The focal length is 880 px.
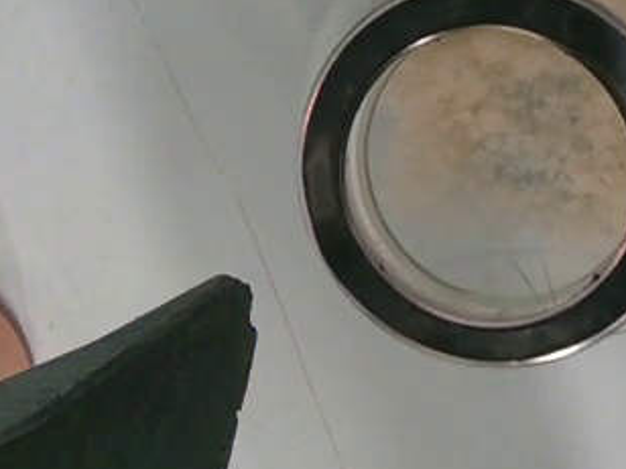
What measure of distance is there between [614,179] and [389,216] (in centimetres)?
6.8

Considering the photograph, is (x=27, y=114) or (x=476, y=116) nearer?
(x=476, y=116)

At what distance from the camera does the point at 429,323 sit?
0.506ft

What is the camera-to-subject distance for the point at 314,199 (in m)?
0.157

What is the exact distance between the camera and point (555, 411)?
10.20 inches

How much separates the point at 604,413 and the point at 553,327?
0.405 ft

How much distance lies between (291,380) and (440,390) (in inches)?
1.90

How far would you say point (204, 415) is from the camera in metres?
0.134

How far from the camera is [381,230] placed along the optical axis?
0.161 metres

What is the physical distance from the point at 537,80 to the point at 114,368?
6.20 inches

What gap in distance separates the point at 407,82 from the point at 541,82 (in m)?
0.038

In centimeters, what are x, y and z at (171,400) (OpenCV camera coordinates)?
(-1.7, 2.2, 12.1)

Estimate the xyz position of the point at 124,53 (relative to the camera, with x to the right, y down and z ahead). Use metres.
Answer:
(-0.055, -0.055, 0.280)

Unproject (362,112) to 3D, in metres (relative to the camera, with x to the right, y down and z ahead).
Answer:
(0.009, -0.021, 0.152)

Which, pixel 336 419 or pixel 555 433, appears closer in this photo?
pixel 555 433

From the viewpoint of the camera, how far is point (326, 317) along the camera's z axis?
0.913 ft

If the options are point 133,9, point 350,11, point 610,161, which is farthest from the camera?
point 133,9

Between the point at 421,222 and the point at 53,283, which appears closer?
the point at 421,222

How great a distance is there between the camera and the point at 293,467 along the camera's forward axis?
0.296m

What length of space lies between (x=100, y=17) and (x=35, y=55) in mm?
26

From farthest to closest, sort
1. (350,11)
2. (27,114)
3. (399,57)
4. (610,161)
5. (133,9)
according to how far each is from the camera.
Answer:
1. (27,114)
2. (133,9)
3. (350,11)
4. (610,161)
5. (399,57)

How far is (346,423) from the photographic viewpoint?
0.285 metres

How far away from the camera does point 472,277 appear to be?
256mm
